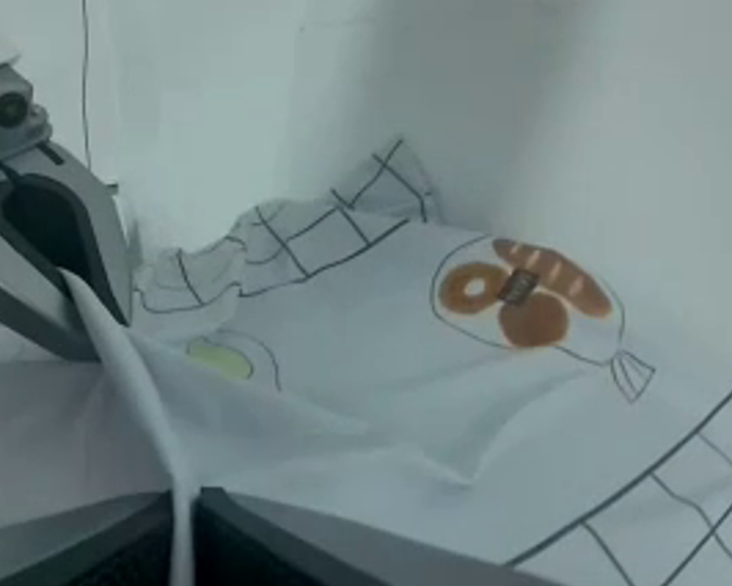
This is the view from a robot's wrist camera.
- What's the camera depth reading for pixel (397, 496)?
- 19.7 cm
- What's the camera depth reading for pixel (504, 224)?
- 44.1 cm
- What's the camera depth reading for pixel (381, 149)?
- 50.4 cm
